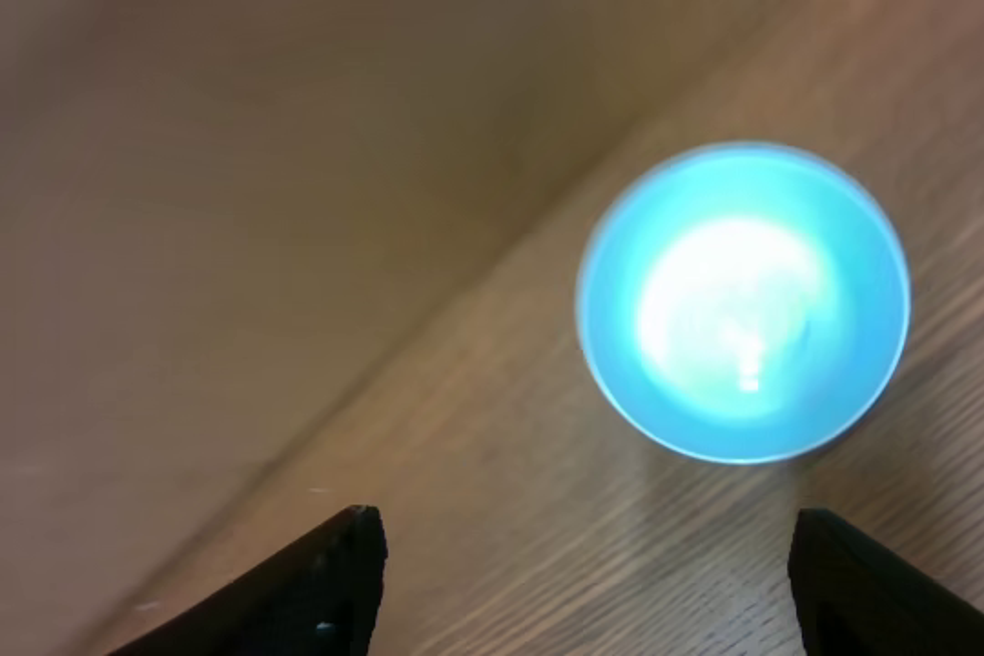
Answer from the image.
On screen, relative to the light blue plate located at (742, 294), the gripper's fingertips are lower.
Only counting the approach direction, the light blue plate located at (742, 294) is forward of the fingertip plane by 17 cm.
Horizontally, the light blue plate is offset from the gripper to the right.
